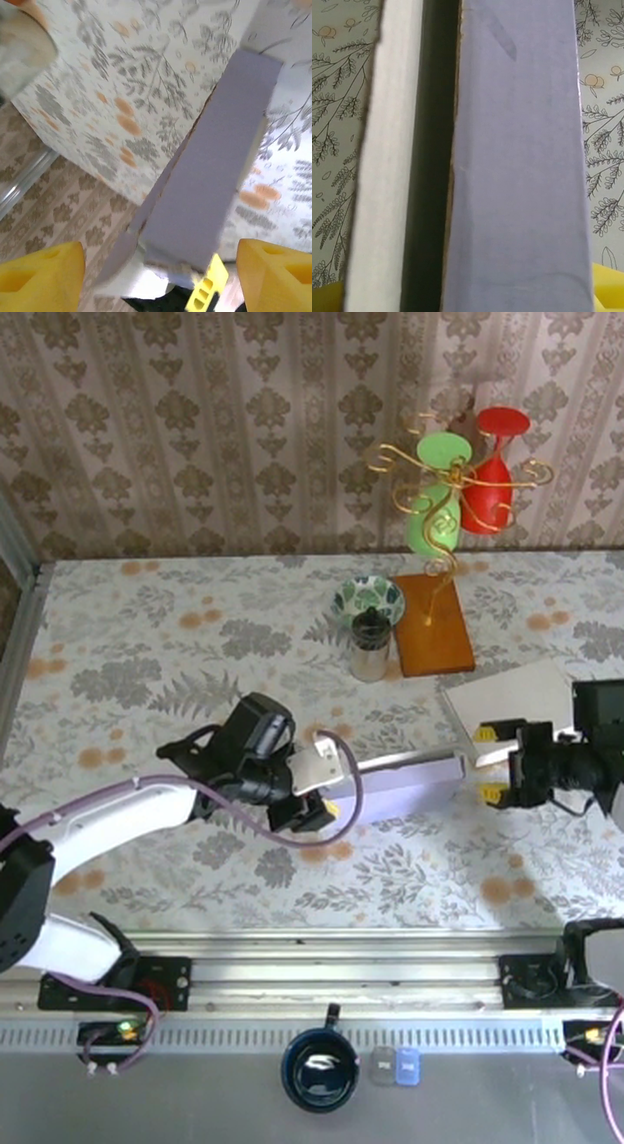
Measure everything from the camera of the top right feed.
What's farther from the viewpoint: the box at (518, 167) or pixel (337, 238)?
pixel (337, 238)

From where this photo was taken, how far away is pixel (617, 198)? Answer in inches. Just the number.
7.2

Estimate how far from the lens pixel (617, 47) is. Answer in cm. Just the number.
21.6

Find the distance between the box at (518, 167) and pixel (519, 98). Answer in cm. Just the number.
1.5

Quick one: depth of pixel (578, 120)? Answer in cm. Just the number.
6.2

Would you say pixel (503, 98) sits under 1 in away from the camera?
No.

